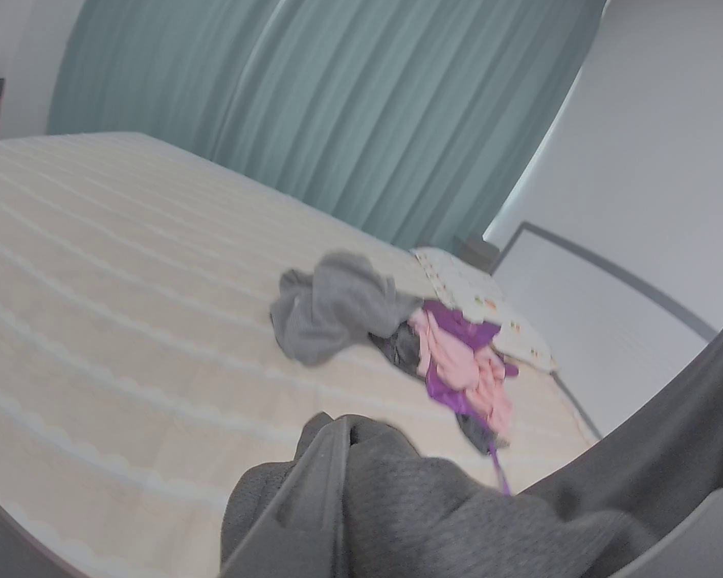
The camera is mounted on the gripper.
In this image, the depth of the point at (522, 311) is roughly 1.03m.
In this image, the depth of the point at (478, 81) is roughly 1.19m.
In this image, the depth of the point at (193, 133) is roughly 1.25m.
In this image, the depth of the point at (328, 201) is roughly 1.49m.
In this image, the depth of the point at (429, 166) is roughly 1.42m.
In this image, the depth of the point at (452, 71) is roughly 1.17m.
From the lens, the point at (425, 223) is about 1.61m away.
